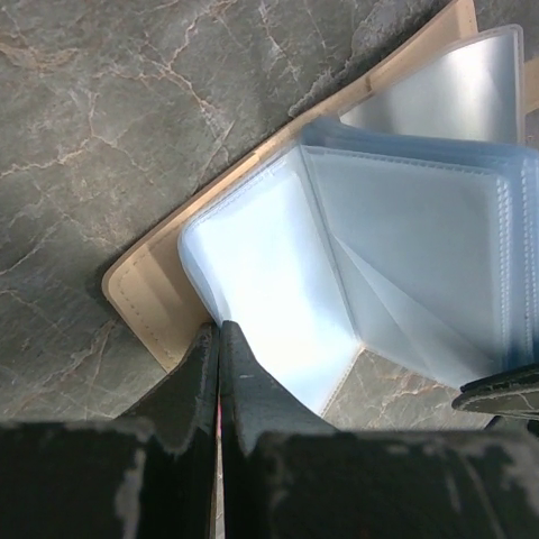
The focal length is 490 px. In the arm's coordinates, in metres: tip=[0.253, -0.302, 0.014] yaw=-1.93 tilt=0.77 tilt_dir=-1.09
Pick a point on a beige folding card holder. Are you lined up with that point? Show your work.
Beige folding card holder: pixel (146, 286)
Where the gripper would land if it went straight down: (209, 324)
Gap right in the picture: about -0.022 m
Gap up in the picture: about 0.018 m
Picture right, in the arm's axes = (cos(yaw), sin(yaw)) = (cos(-1.93), sin(-1.93)) = (-0.352, -0.936)
Picture up, in the arm's axes = (-sin(yaw), cos(yaw)) = (0.936, -0.352)
Move = gap right * picture right + gap up * picture up = -0.022 * (-0.352, -0.936) + 0.018 * (0.936, -0.352) = (0.025, 0.014) m
New position = tip + move = (0.253, -0.302) + (0.025, 0.014) = (0.278, -0.288) m
Distance to move = sqrt(0.025^2 + 0.014^2) = 0.029 m
Lined up (within 0.02 m)? 0.029 >= 0.02, so no
